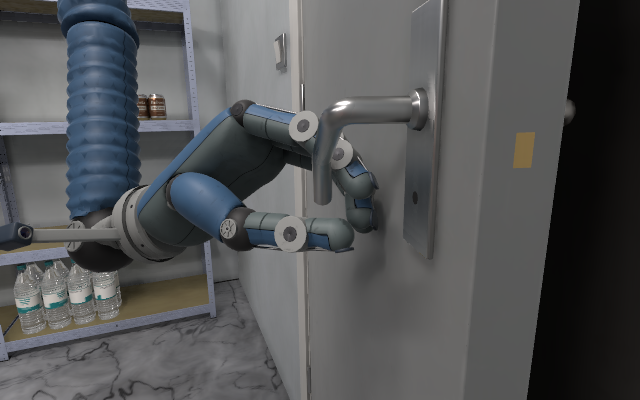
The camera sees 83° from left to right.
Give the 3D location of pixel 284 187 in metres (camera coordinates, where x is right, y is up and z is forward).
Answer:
(-0.111, 0.039, 1.136)

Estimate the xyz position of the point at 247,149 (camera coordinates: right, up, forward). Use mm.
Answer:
(-68, 47, 340)

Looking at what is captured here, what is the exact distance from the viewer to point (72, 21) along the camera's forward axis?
471 mm

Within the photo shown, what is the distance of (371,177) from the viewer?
0.268 meters

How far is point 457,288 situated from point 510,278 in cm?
2.6

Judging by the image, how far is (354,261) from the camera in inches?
17.23

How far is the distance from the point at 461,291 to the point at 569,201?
31.2 centimetres

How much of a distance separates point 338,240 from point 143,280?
2177 mm

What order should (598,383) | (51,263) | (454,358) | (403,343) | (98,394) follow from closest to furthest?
(454,358) < (403,343) < (598,383) < (98,394) < (51,263)

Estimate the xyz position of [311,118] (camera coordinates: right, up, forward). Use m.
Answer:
(-0.007, 0.066, 0.293)

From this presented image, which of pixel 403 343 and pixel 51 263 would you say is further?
pixel 51 263

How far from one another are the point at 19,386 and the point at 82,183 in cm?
155.4

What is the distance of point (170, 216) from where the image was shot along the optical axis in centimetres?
35.5

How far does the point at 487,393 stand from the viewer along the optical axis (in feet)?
0.649

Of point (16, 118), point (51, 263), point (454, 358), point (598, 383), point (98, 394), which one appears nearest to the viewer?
point (454, 358)

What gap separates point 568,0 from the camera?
156 millimetres

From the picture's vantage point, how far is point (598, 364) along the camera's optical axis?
403 mm

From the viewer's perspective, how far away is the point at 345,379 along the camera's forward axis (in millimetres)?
531

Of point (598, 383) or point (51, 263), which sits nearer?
point (598, 383)

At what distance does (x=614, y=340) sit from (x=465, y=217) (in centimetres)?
34.3

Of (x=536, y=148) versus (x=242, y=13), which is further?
(x=242, y=13)

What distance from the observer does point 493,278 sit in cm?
18.2

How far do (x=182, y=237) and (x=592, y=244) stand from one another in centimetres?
44.2
